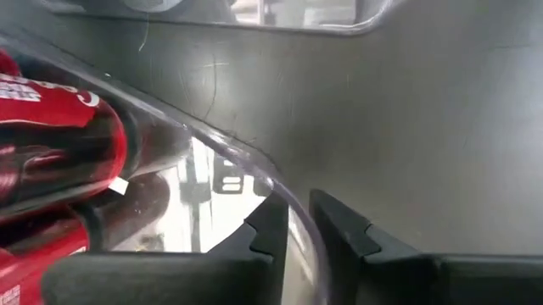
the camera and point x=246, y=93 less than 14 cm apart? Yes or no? No
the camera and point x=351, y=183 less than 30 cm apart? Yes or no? Yes
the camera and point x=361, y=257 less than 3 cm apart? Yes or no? No
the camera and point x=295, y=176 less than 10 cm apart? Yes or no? No
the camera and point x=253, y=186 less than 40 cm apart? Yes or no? Yes
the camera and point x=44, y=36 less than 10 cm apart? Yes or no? No
